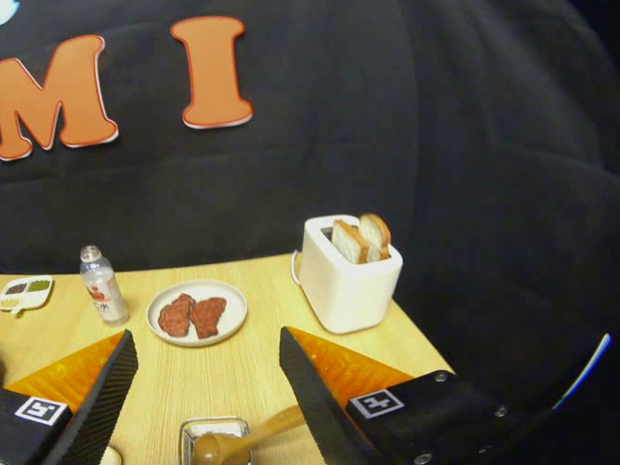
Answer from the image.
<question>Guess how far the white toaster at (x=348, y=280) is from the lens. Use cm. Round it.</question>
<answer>45 cm.</answer>
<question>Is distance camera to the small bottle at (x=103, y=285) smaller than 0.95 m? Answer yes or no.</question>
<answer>Yes.</answer>
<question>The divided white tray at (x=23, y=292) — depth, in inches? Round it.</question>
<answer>19 in.</answer>
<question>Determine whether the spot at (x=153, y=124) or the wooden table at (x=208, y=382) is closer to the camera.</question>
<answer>The wooden table at (x=208, y=382).</answer>
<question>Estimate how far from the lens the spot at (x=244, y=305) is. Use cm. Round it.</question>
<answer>55 cm.</answer>
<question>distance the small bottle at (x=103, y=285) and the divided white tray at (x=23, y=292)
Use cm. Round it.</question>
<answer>35 cm.</answer>
